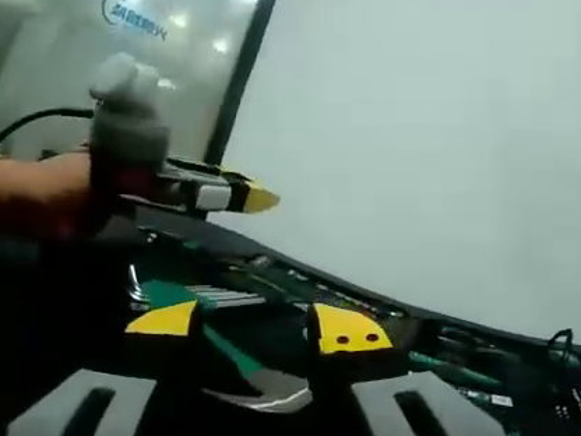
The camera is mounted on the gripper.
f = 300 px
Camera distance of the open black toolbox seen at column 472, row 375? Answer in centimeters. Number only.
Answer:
20
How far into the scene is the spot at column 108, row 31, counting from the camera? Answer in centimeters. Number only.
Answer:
59
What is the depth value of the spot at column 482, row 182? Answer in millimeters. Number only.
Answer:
514
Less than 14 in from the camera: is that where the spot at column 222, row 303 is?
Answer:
yes
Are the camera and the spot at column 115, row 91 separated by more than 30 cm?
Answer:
no
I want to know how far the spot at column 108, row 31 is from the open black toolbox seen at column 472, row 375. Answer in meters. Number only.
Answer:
1.02
